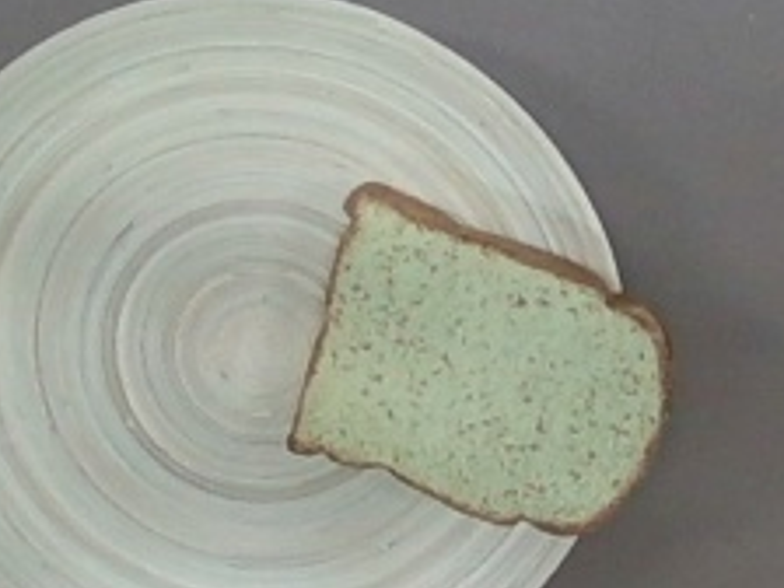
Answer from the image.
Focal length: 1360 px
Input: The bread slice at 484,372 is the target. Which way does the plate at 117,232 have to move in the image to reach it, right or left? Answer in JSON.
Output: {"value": "right"}
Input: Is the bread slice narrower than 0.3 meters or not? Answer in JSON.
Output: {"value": true}
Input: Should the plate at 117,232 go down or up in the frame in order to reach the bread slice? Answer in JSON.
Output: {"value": "down"}
